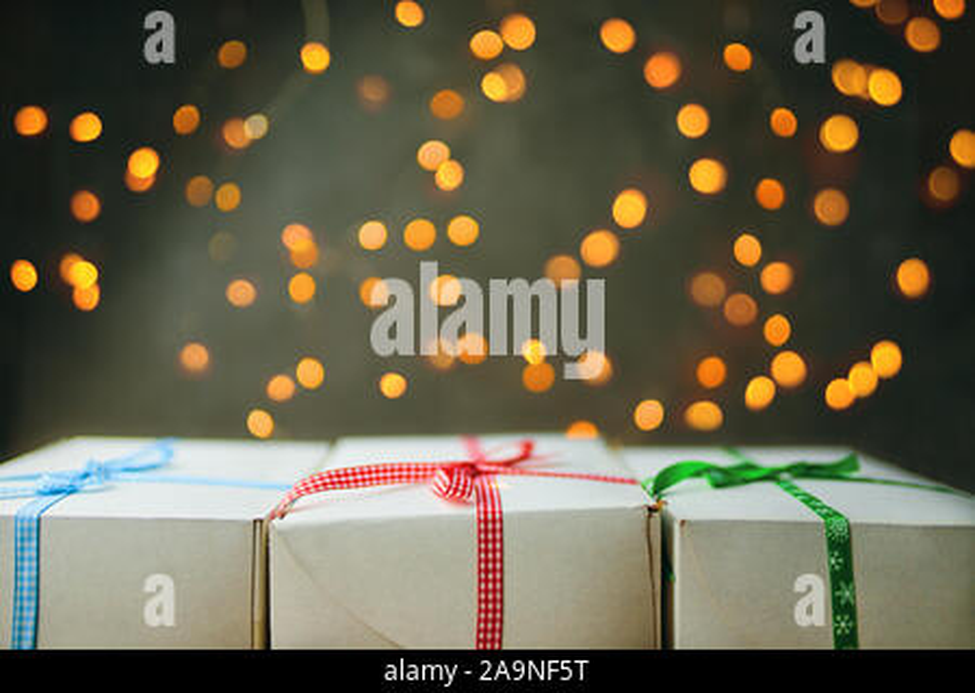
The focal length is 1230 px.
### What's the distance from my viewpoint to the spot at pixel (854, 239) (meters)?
About 0.766 m

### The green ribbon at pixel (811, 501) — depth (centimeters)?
About 59.9 cm

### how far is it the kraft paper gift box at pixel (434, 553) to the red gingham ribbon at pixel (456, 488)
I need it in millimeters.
About 37 mm

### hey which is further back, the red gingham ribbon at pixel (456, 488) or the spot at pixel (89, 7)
The spot at pixel (89, 7)

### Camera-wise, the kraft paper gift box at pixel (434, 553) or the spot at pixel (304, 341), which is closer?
The kraft paper gift box at pixel (434, 553)

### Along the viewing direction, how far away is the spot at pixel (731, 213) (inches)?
About 30.1 in

